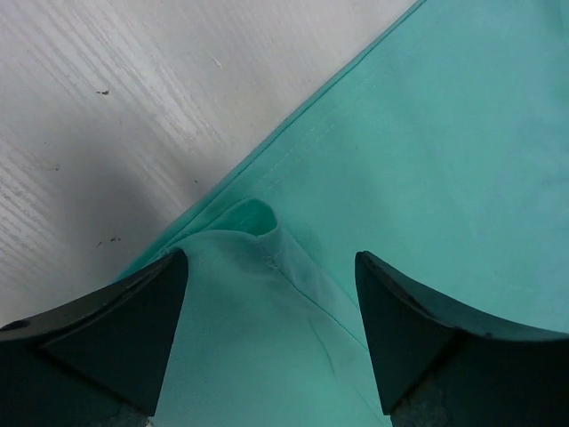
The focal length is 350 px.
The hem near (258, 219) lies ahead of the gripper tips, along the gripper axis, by 2.2 centimetres.
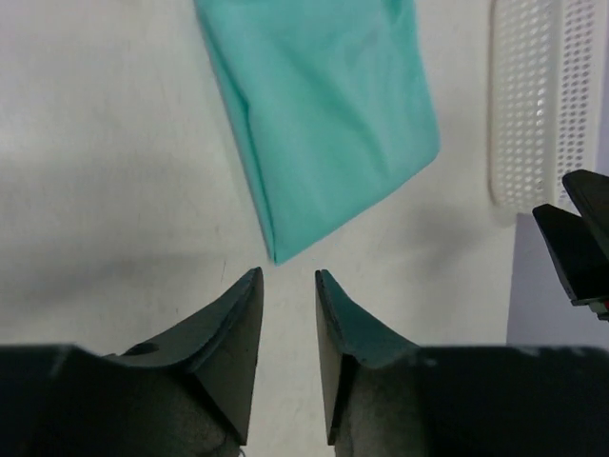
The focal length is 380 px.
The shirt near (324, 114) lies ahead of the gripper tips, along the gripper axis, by 15.1 centimetres.
